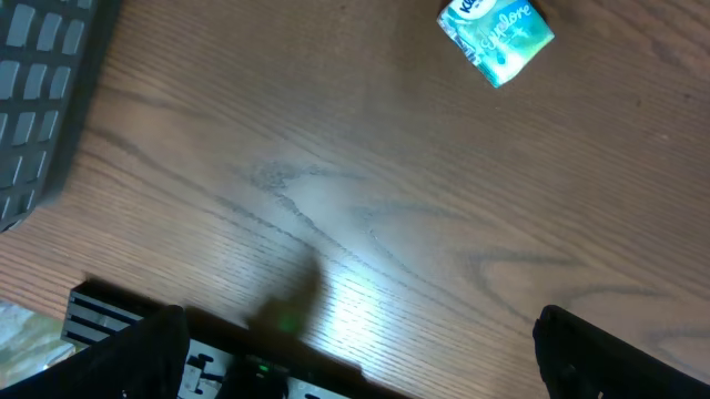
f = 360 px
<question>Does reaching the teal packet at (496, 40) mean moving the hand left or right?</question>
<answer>right</answer>
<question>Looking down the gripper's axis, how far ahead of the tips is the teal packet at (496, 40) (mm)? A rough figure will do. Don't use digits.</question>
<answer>two hundred twenty-six millimetres</answer>
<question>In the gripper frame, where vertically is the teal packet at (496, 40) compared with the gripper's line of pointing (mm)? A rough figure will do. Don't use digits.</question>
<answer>sixty-two millimetres up</answer>
